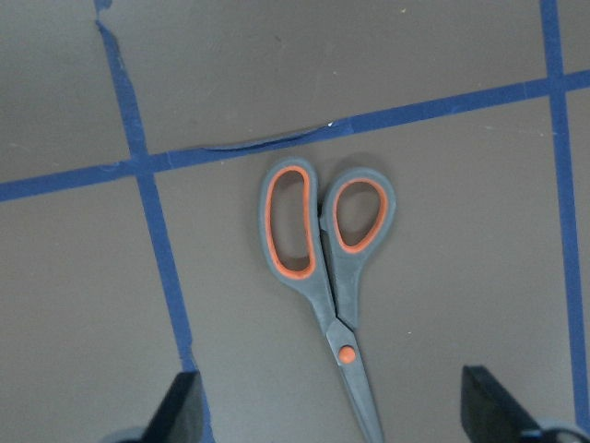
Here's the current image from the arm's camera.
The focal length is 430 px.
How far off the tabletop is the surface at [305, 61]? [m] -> About 0.000 m.
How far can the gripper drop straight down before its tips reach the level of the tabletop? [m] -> About 0.095 m.
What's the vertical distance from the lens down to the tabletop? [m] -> About 0.244 m.
